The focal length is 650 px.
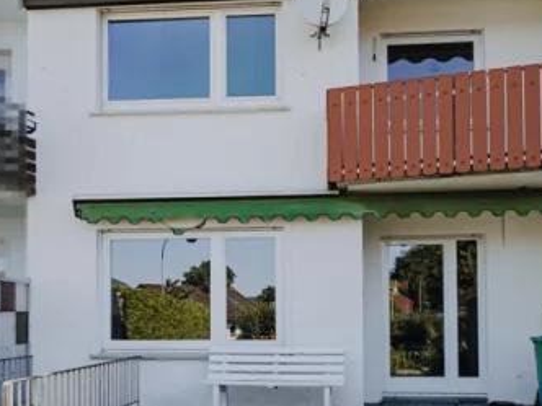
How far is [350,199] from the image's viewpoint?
10.2m

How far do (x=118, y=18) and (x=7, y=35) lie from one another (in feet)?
9.34

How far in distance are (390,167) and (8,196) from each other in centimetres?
616

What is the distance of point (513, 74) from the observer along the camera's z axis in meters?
9.58

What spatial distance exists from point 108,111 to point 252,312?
403 centimetres

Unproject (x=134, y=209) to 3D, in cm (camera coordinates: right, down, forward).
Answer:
(-214, 14, 1034)

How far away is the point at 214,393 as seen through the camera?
31.4 feet

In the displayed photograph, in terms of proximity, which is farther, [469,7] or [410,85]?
[469,7]

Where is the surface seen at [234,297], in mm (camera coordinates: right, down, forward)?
(-584, 1568, 10473)

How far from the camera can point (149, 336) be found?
1057cm

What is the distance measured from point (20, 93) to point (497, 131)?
8222 mm

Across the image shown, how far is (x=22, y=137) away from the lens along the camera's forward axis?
1052 cm

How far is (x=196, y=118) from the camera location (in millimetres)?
10734

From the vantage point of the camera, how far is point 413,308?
1140 centimetres

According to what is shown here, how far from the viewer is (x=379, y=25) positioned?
11.9 metres

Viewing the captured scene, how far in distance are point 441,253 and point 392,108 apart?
3065 millimetres

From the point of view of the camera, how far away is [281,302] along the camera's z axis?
10317mm

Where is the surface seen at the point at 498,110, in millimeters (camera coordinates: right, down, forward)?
(3286, -1299, 9503)

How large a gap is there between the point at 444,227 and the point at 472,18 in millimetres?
3669
